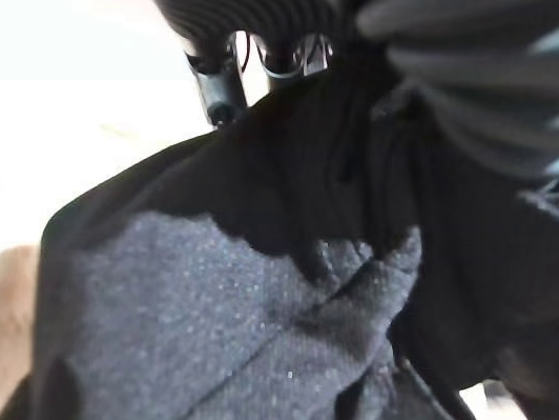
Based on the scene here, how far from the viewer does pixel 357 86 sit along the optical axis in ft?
0.253

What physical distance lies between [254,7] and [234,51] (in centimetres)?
3.0

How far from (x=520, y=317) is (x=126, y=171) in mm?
88

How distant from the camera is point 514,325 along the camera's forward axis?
0.065 m

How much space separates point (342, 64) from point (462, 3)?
1.50 inches

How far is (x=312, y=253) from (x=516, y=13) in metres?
0.048

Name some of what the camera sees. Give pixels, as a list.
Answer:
- black garment [269, 323]

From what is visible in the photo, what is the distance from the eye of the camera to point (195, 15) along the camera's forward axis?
0.072 m

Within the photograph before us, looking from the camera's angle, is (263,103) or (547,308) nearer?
(547,308)

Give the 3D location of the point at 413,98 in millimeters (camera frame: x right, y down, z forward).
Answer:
(29, -24, 71)

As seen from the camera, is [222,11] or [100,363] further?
[222,11]

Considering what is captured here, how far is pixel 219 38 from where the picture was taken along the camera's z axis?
8.2cm

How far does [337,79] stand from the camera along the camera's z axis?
8.0 cm

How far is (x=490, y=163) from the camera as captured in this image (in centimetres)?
6.3

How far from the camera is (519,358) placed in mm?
66

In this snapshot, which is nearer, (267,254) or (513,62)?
(513,62)

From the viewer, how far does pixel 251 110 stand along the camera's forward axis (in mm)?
82

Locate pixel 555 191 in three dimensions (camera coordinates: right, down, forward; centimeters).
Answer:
(5.5, -0.4, 6.3)
